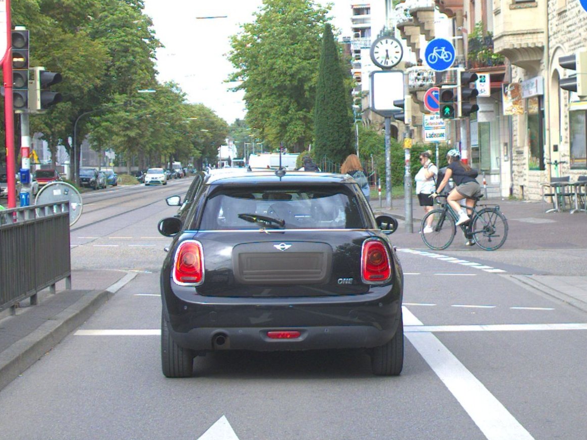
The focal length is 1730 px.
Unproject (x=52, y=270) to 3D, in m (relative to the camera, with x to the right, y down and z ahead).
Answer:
(-2.43, 0.51, 17.46)

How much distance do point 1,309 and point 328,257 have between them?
12.9 feet

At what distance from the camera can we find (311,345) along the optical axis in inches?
444

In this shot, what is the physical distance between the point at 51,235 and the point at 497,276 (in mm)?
6646

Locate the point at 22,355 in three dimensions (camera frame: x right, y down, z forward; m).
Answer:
(-1.93, 0.96, 12.31)

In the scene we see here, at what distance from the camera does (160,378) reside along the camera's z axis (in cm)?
1188

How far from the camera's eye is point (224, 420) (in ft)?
32.9

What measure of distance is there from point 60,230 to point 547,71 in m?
33.5

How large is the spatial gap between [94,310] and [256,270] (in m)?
5.89

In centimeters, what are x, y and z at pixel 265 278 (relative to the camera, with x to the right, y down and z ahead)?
(-18, 38, 1127)

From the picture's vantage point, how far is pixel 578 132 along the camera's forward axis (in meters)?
45.0

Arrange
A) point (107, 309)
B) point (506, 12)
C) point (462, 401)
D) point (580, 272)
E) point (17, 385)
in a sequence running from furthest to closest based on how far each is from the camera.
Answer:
point (506, 12)
point (580, 272)
point (107, 309)
point (17, 385)
point (462, 401)

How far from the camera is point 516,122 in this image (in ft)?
187

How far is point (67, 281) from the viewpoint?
1862 cm

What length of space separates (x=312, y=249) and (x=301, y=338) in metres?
0.64

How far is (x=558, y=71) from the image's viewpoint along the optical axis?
47441mm

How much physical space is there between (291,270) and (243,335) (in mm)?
534

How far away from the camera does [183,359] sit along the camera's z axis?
1157 cm

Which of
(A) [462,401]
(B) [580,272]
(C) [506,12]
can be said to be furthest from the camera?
(C) [506,12]

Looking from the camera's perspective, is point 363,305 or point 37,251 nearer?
point 363,305

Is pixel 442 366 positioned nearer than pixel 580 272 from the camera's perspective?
Yes

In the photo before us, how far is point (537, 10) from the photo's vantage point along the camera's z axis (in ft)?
156

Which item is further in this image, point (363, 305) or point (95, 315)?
point (95, 315)
